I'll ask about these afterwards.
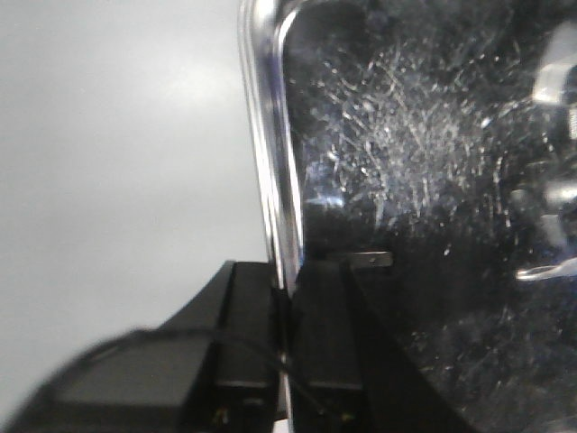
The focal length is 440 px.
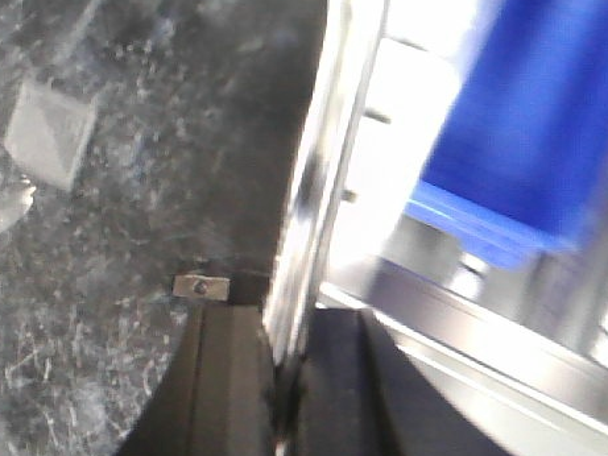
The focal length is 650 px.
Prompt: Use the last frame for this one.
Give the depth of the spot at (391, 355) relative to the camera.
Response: 9.6 cm.

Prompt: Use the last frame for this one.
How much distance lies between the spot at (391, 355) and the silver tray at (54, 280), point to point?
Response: Best guess: 8.8 cm.

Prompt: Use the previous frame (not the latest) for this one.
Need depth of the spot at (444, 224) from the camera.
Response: 15.9 cm or so.

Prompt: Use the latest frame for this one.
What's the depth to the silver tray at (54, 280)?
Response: It's 15.0 cm away.

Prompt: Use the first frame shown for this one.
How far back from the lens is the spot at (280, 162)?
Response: Approximately 15.0 cm.

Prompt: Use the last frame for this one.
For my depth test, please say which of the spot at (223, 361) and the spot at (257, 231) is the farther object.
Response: The spot at (257, 231) is more distant.

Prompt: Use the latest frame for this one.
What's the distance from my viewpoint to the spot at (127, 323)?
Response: I'd estimate 14.6 cm.

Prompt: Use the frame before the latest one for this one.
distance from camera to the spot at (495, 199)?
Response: The spot at (495, 199) sits about 15.8 cm away.

